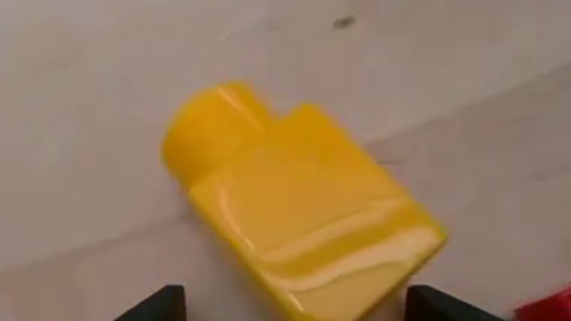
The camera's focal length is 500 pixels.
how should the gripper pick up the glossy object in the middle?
Line the jaws up with its flat opposite sides and close gently, since the smooth surface may slip.
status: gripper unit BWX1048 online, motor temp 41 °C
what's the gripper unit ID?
BWX1048
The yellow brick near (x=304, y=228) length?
0.053 m
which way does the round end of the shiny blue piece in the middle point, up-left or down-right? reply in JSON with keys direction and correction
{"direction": "up-left", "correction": "the piece is yellow, not blue"}
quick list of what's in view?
yellow block-like piece, black gripper tips, bit of something red, pale wood-look surface
